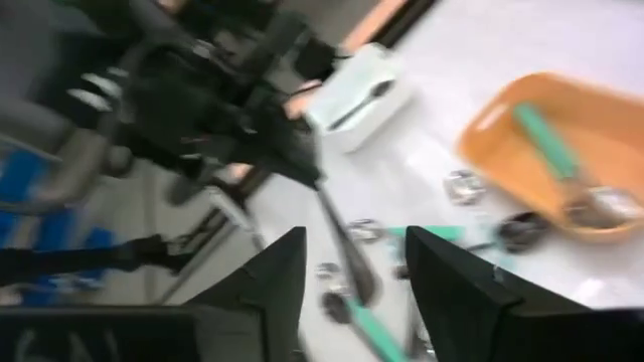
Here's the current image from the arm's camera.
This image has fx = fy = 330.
To be level with the utensil at x=600, y=206, the gripper must still advance 9 inches.
In camera coordinates, the orange bin at x=594, y=116 has a depth of 15 inches.
The TCP must translate sideways to align with the orange bin at x=594, y=116, by 12 inches right.
